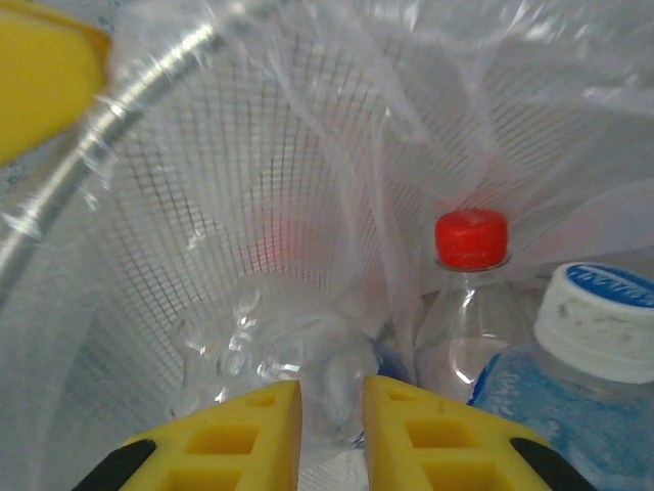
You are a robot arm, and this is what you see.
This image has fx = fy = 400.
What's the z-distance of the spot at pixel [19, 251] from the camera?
Approximately 9.1 centimetres
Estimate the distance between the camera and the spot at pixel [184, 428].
Approximately 6.8 centimetres
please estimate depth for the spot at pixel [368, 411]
Approximately 8.5 centimetres
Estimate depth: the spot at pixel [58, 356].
Approximately 11.1 centimetres
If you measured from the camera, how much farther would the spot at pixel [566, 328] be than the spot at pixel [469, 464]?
Approximately 4.8 centimetres
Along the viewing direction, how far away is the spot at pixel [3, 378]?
Approximately 10.1 centimetres
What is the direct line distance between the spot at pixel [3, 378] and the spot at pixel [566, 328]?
Approximately 14.8 centimetres
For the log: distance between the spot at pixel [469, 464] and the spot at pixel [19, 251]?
Approximately 10.2 centimetres
